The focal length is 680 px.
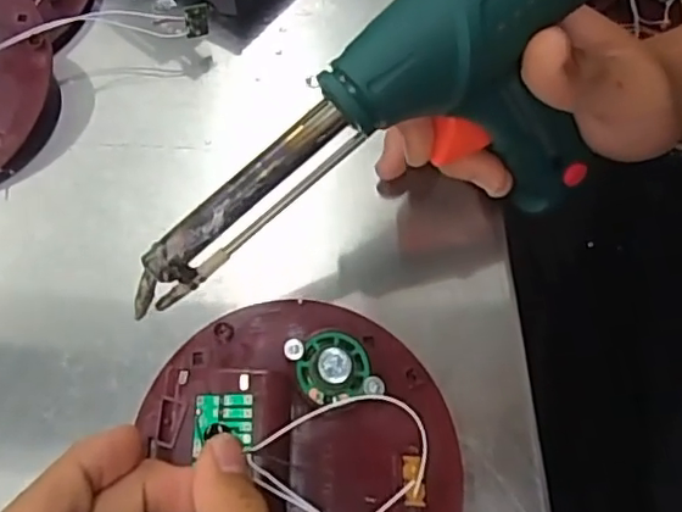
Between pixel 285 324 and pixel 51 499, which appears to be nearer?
pixel 51 499

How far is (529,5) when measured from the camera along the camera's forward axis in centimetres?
21.0

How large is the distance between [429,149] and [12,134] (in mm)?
196

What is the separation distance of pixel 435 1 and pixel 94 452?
0.588ft

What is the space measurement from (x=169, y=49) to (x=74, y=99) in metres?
0.06

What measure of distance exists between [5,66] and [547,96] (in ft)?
0.81

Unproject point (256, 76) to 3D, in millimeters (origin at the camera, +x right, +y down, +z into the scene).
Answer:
(-43, -92, 330)

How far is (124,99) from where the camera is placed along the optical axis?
328mm

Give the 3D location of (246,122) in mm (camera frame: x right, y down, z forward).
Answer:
(-48, -67, 327)

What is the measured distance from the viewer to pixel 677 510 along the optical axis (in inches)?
15.11

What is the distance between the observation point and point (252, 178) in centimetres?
22.1

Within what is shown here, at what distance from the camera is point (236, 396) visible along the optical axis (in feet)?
0.85

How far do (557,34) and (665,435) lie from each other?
23.6 centimetres

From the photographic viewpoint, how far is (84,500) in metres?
0.21

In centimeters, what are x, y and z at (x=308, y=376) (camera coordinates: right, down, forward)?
(-1.4, 4.4, 27.2)

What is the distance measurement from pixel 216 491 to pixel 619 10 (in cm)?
71.0

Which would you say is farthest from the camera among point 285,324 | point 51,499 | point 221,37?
point 221,37

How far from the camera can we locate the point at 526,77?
0.23m

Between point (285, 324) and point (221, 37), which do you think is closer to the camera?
point (285, 324)

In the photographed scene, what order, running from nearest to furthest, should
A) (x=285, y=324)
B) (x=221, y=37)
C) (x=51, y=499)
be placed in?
(x=51, y=499)
(x=285, y=324)
(x=221, y=37)

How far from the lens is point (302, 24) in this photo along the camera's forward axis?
0.35m

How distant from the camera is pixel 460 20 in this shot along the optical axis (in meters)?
0.21

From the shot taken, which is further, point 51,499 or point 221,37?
point 221,37
